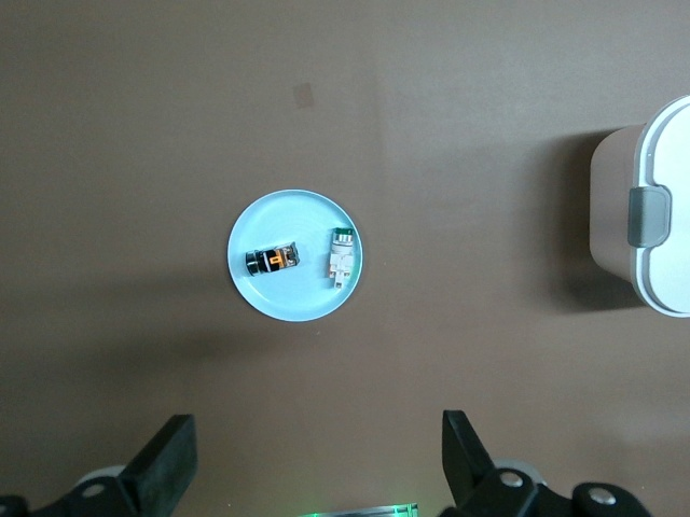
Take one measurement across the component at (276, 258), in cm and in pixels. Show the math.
True span ≈ 7.1 cm
Edges: (247, 264), (298, 254)
Apparent span = √((298 - 247)² + (264 - 254)²) = 52 px
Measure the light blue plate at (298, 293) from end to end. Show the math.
True span ≈ 18.5 cm
Edges: (247, 208), (342, 302)
Apparent span = √((342 - 247)² + (302 - 208)²) = 134 px
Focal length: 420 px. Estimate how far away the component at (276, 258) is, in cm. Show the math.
Depth = focal length · true span / apparent span = 420 · 7.1 / 52 = 57.3 cm
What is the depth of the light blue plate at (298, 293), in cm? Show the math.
Depth = focal length · true span / apparent span = 420 · 18.5 / 134 = 58.0 cm
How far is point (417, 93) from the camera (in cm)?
55.2
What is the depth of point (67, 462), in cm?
65.0
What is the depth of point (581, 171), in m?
0.58
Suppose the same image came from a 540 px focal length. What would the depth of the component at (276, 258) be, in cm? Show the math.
Depth = focal length · true span / apparent span = 540 · 7.1 / 52 = 73.7 cm
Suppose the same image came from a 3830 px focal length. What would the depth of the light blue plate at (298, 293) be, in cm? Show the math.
Depth = focal length · true span / apparent span = 3830 · 18.5 / 134 = 528.8 cm
